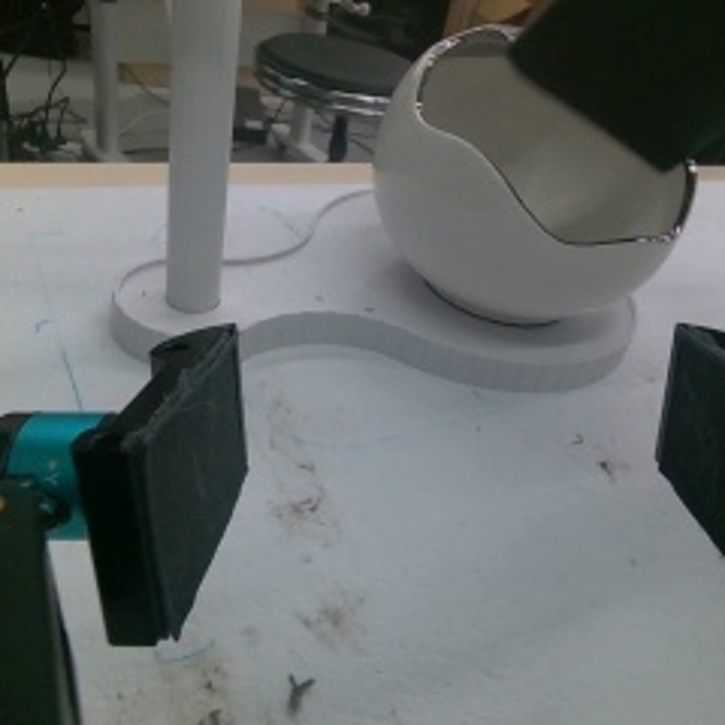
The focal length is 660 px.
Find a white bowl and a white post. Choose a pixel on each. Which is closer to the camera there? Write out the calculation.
White bowl: at (593, 215), depth: about 32.2 cm
White post: at (194, 194), depth: about 22.3 cm
Compare the depths: 22.3 < 32.2
Answer: white post
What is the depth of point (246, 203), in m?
0.342
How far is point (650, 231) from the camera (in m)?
0.287
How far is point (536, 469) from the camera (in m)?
0.242
